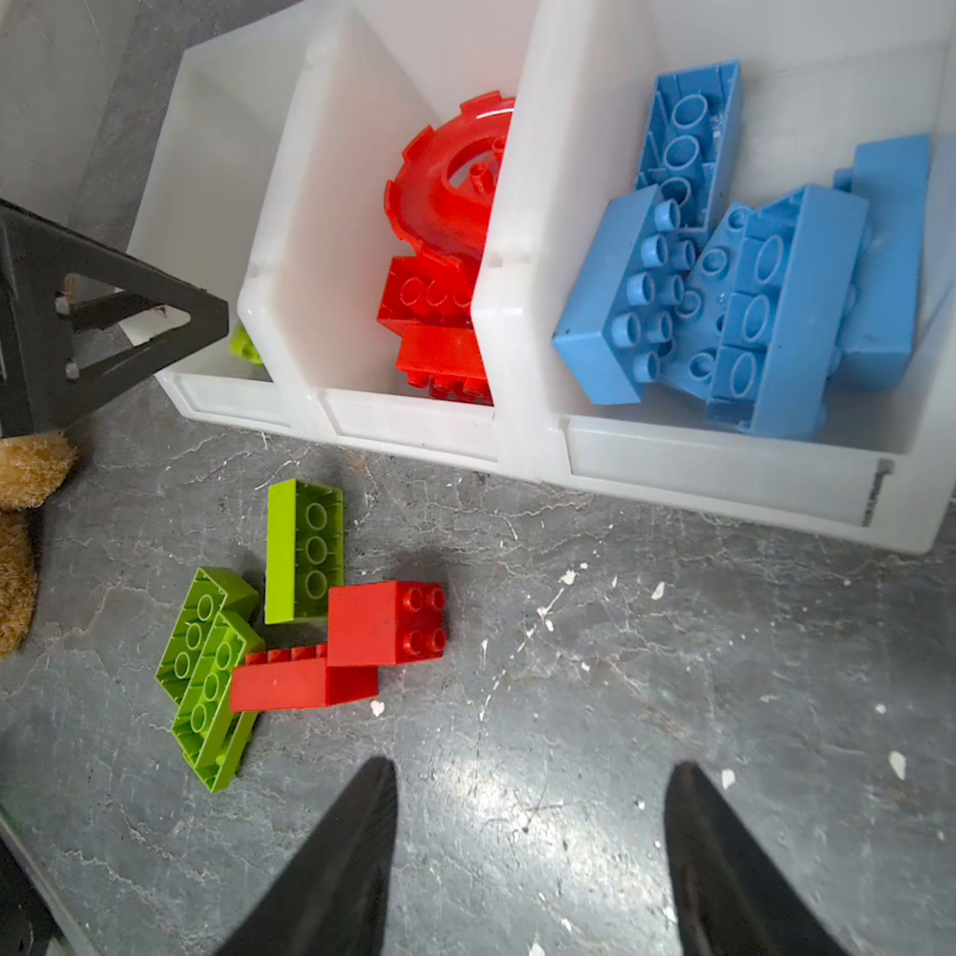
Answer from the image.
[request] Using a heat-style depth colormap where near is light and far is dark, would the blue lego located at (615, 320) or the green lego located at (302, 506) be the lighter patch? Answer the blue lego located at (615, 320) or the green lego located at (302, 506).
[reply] The blue lego
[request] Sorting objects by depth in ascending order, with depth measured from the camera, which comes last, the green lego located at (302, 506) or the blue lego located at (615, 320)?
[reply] The green lego
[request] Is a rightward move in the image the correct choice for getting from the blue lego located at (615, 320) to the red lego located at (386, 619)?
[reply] No
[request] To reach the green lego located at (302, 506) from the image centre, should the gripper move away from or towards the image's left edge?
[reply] Towards
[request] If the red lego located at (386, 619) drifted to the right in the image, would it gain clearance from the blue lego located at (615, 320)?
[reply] No
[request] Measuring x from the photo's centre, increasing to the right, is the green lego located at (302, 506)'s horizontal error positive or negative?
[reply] Negative
